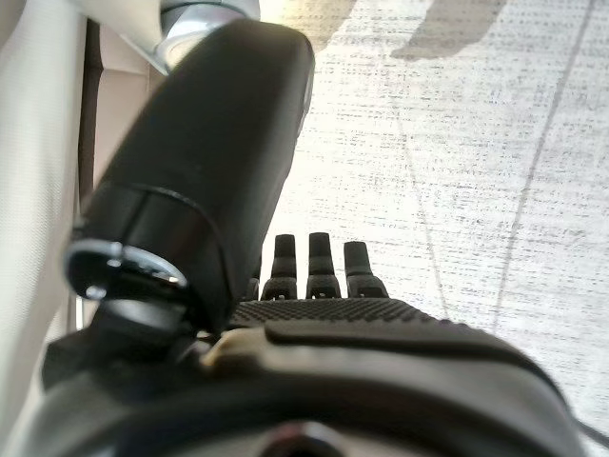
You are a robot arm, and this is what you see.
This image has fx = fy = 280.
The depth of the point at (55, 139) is 14.1 inches.
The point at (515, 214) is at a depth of 20.8 inches.
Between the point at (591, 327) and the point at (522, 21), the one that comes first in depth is the point at (522, 21).
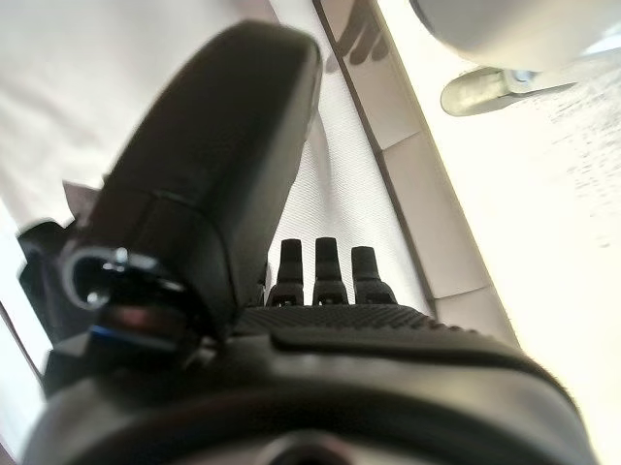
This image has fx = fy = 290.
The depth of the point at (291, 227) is 13.7 inches.
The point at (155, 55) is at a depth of 13.0 inches.
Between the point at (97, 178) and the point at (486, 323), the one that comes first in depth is the point at (97, 178).
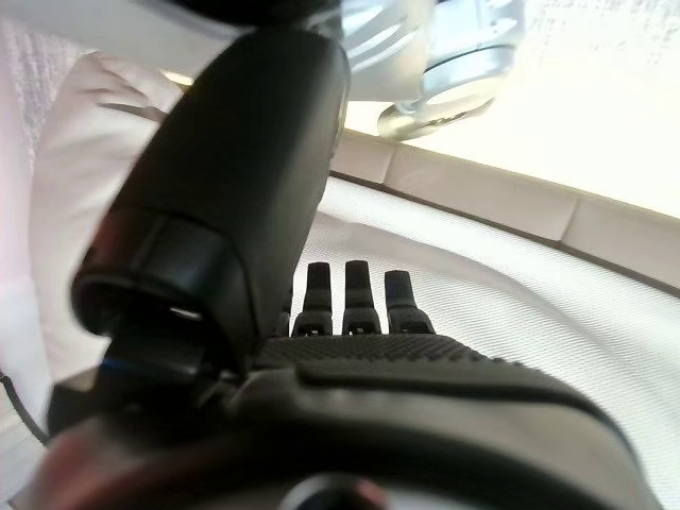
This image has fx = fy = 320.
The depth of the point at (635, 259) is 16.2 inches.
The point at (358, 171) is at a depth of 20.1 inches.
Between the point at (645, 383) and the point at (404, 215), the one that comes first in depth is the point at (645, 383).
